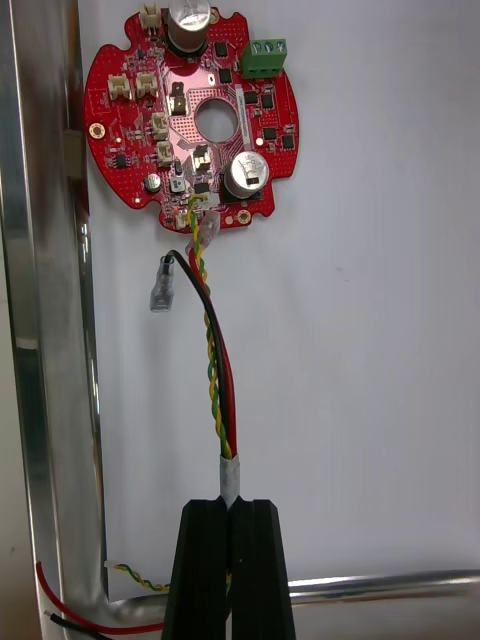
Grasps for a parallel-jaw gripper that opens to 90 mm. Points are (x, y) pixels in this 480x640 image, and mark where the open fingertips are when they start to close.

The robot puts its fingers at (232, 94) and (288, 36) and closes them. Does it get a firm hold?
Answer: Yes

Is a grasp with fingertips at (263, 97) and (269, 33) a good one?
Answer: Yes

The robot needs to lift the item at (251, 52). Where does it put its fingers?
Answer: [[259, 26], [263, 101]]

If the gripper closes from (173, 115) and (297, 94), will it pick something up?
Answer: No

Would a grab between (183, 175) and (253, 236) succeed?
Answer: No

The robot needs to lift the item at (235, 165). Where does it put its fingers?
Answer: [[207, 148], [274, 210]]

